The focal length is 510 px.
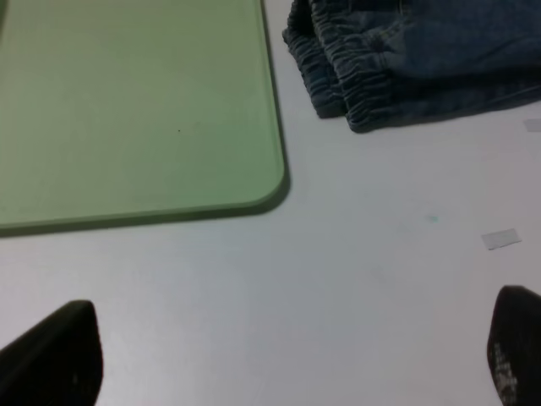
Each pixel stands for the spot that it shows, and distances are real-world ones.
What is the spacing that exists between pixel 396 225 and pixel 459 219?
4.9cm

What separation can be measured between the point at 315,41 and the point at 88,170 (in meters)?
0.23

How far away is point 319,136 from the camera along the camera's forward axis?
44.3 cm

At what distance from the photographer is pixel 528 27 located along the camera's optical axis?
1.442 feet

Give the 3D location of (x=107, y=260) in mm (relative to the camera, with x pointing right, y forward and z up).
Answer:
(-119, 380, -44)

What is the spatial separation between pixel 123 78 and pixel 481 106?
12.54 inches

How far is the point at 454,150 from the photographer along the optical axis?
435 millimetres

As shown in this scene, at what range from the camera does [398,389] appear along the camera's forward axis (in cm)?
33.4

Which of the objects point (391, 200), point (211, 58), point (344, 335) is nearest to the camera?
point (344, 335)

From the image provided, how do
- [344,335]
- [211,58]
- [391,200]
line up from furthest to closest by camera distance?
[211,58] > [391,200] > [344,335]

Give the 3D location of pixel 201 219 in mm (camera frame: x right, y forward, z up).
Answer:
(-53, 399, -14)

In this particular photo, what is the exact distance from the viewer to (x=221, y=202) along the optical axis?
40.3cm

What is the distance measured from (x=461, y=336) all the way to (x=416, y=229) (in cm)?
8.4

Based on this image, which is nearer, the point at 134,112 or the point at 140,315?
the point at 140,315

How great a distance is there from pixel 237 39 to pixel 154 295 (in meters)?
0.27

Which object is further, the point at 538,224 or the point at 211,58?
the point at 211,58

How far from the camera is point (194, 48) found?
493mm

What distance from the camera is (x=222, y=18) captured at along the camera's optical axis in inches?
20.30

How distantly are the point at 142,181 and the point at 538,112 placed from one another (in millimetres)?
347

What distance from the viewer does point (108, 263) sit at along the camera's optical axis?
37.9 cm

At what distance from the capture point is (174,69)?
18.84 inches

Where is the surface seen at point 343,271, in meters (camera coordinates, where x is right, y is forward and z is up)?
(0.054, 0.377, -0.052)

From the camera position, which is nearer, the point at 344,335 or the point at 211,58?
the point at 344,335
